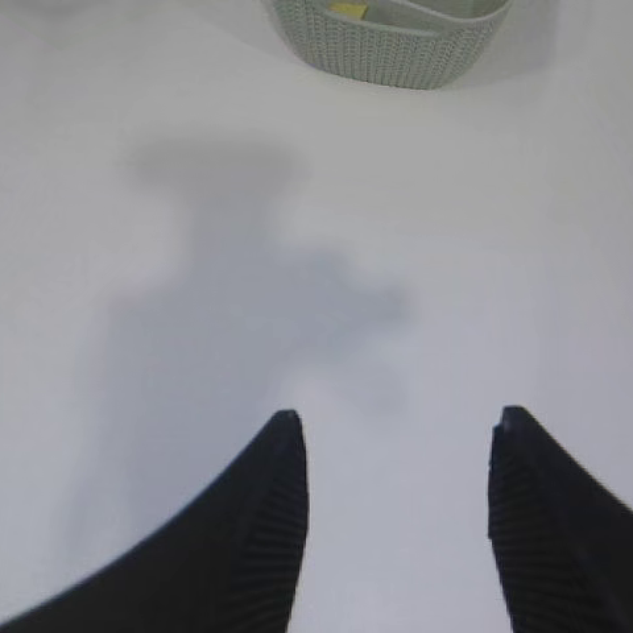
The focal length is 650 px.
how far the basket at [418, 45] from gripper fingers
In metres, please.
approx. 0.312 metres
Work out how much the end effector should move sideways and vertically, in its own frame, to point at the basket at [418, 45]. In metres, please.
0.019 metres right, 0.047 metres up
